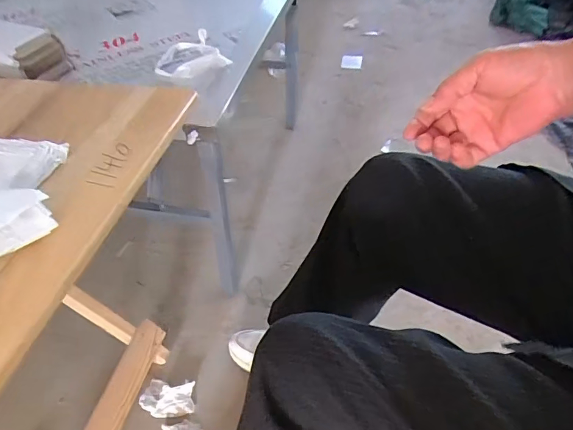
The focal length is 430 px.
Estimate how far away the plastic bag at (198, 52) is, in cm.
81.0
